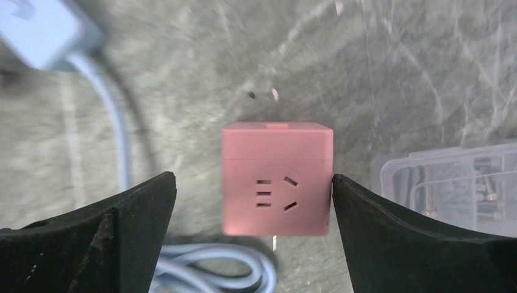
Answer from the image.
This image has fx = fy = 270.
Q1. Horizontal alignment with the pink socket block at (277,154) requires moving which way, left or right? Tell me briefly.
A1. Easy: right.

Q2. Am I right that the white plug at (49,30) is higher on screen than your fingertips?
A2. Yep.

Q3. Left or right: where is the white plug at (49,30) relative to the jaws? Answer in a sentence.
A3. For the white plug at (49,30), it's left.

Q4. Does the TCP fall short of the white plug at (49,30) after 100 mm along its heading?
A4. nope

